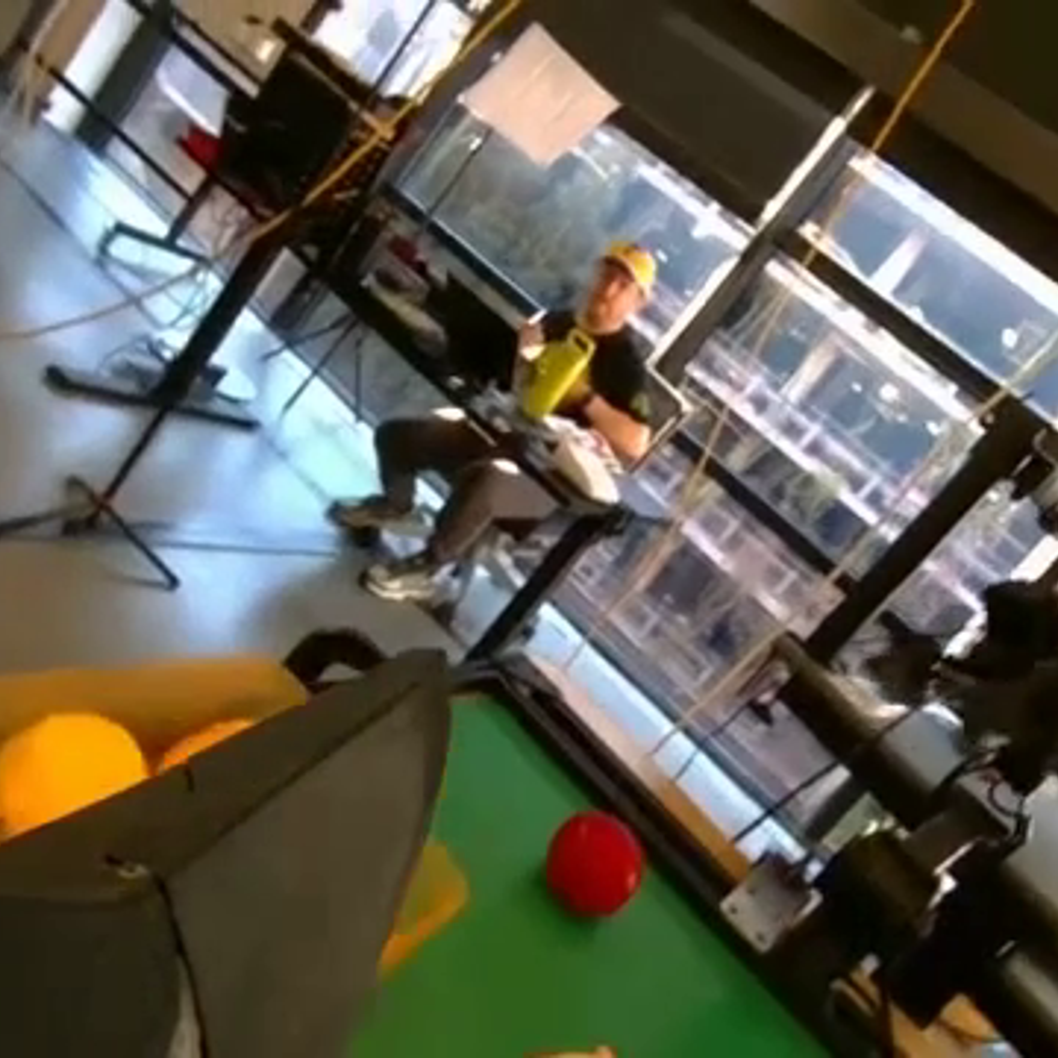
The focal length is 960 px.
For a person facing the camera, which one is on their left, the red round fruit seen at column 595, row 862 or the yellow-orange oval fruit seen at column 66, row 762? The red round fruit
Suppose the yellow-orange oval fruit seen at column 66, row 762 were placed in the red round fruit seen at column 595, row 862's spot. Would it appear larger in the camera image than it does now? No
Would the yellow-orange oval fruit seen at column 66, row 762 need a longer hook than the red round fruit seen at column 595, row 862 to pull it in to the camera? No
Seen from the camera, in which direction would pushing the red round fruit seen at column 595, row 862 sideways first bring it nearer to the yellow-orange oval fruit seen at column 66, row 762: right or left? Left
